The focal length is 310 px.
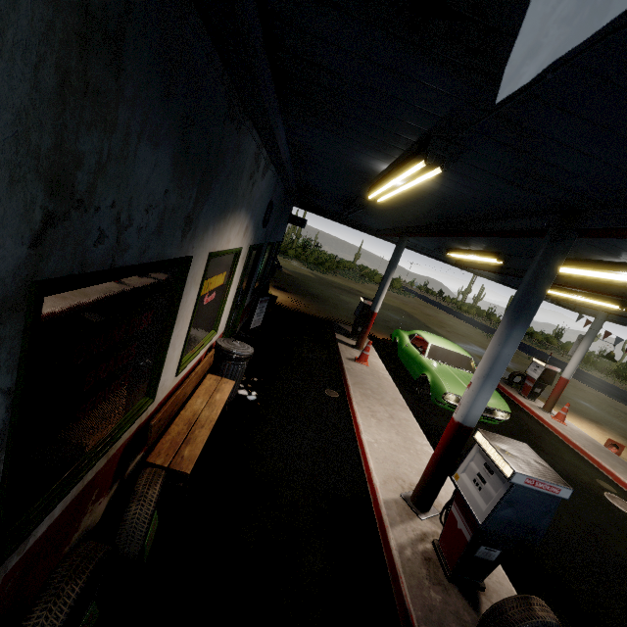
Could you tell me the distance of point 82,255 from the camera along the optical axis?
58.6 inches

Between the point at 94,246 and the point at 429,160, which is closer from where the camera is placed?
the point at 94,246

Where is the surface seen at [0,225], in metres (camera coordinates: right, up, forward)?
(-1.04, 0.29, 1.05)

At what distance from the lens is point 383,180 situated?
459cm

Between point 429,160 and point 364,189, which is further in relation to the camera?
point 364,189

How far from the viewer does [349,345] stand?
412 inches

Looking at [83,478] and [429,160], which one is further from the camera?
[429,160]

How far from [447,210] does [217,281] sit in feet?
13.3

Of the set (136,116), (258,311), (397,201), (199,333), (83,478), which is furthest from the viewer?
(258,311)

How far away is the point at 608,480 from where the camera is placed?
7902mm

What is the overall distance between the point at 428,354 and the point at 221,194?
7.73 meters

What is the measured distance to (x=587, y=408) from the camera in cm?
1469

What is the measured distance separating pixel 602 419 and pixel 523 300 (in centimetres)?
1492

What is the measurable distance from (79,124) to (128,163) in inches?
14.7

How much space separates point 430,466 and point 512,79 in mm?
4498

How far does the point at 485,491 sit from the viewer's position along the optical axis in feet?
10.5

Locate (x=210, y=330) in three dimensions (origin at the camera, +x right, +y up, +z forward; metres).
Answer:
(-1.73, -0.29, 5.24)

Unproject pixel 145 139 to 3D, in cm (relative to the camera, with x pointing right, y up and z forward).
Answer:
(-89, 92, 166)

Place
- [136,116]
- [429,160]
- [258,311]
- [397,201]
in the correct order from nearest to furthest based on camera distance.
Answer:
1. [136,116]
2. [429,160]
3. [397,201]
4. [258,311]

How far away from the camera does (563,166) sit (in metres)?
2.55

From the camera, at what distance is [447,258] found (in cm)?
1349

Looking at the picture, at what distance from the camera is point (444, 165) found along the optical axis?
115 inches

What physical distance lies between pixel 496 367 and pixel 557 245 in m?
1.50
